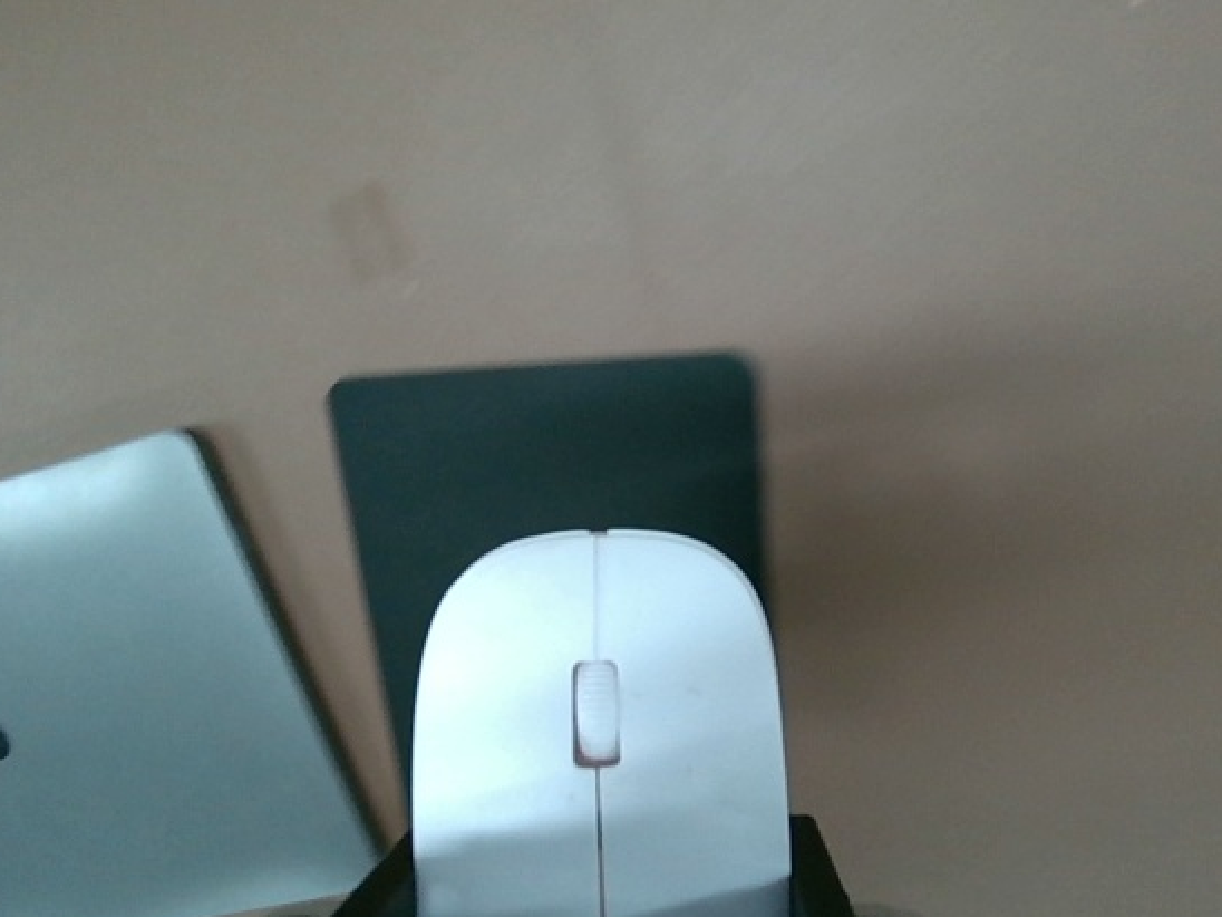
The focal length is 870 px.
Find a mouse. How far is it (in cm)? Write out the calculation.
Pixel: (600, 784)
Edge pixels: (411, 792), (785, 788)
Span in pixels = sqrt((785 - 411)^2 + (792 - 788)^2) = 374 px
True span ≈ 5.9 cm
Distance = focal length * true span / span in pixels = 870 * 5.9 / 374 = 13.7 cm
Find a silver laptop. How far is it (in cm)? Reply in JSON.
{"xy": [143, 773], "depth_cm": 36.8}
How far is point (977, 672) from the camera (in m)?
0.326
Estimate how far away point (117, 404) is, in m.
0.331
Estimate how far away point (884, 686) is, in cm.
33.2
